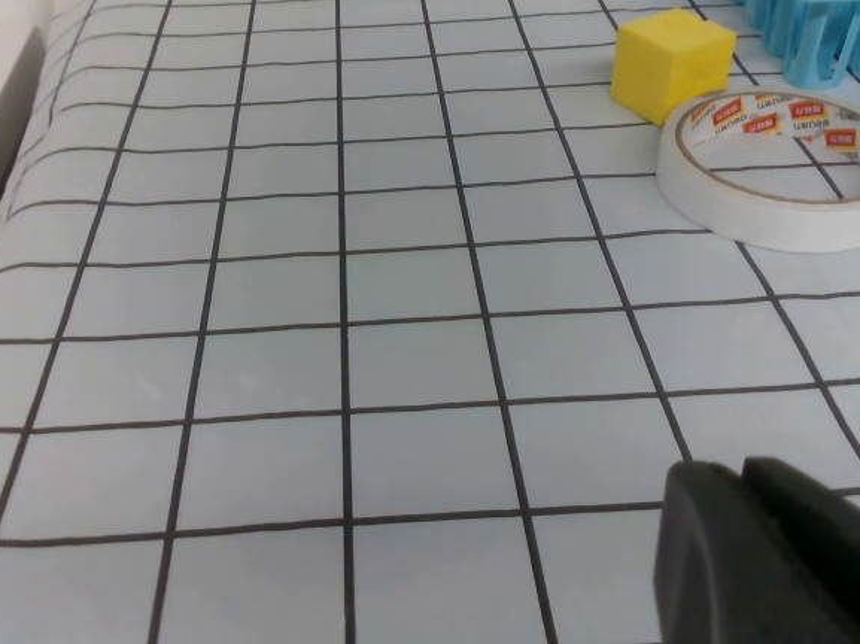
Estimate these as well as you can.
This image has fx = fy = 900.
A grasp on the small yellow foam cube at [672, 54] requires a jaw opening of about 5.0cm.
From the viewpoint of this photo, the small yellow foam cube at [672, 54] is 39.5cm away.
